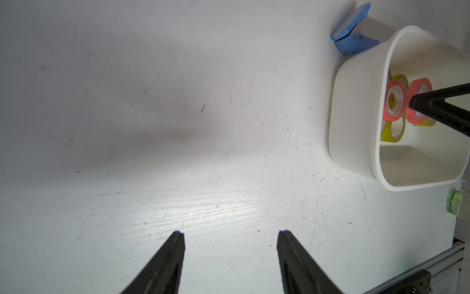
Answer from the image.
| lateral correction for the tape at <395, 102> | 22 cm right. |
| the blue clip lateral offset from jaws | 15 cm right. |
| the tape at <395, 102> depth value | 22 cm. |
